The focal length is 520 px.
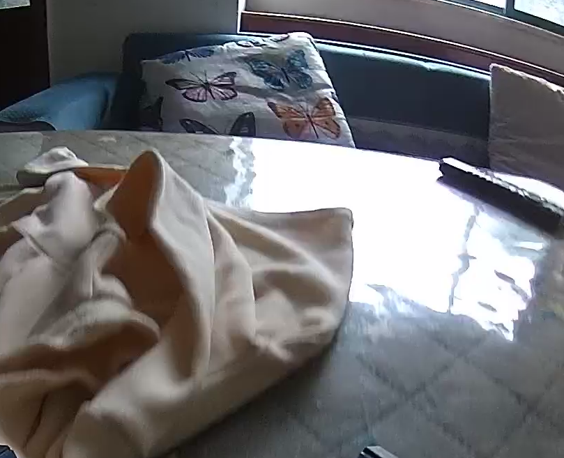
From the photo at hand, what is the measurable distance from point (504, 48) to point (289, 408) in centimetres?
270.9

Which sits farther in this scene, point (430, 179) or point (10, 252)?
point (430, 179)

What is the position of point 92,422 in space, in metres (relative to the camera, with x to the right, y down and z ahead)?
(-0.063, 0.064, 0.155)

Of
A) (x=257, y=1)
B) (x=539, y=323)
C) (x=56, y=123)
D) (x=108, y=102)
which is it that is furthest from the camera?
(x=257, y=1)

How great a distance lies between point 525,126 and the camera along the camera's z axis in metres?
1.764

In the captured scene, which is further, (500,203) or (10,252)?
(500,203)

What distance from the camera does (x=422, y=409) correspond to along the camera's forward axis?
0.761ft

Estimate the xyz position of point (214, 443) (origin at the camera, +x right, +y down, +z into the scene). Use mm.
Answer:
(-26, 88, 198)

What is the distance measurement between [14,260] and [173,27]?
181.3 cm

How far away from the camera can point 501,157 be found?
1.793m

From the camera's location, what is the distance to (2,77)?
2073mm

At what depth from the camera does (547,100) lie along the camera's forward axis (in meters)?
1.728

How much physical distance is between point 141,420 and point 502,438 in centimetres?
17.0

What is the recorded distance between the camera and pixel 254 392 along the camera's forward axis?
0.715 feet

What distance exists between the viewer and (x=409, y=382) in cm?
24.9

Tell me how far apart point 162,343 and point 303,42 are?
1639 mm

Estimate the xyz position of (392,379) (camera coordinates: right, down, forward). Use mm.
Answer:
(57, 74, 250)

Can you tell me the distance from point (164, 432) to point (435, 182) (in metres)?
0.464

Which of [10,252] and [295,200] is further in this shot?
[295,200]

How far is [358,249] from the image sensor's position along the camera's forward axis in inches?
14.98

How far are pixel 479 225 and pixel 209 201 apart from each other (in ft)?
0.822

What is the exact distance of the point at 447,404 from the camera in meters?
0.237

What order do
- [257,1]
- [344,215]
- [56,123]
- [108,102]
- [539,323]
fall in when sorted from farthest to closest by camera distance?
[257,1] → [108,102] → [56,123] → [344,215] → [539,323]
